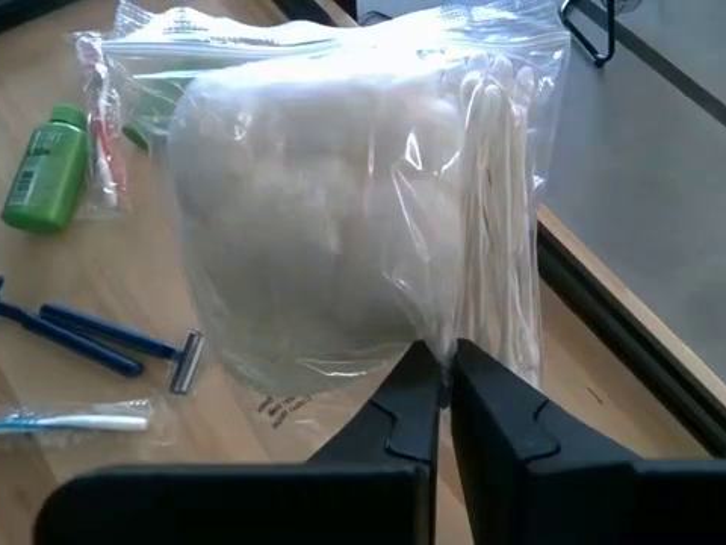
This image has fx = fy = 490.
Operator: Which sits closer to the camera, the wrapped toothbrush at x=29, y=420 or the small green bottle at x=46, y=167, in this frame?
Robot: The wrapped toothbrush is nearer the lens.
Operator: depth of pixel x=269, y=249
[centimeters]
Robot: Approximately 10.1 centimeters.
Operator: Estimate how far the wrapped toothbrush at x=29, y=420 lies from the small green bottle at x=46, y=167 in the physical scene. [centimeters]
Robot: It comes to 17.2 centimeters.
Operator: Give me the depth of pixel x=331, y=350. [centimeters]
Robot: Around 10.7 centimeters.
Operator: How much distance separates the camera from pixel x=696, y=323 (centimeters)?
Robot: Somewhere near 118.7 centimeters.
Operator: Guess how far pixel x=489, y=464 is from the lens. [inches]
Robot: Estimated at 2.7 inches.
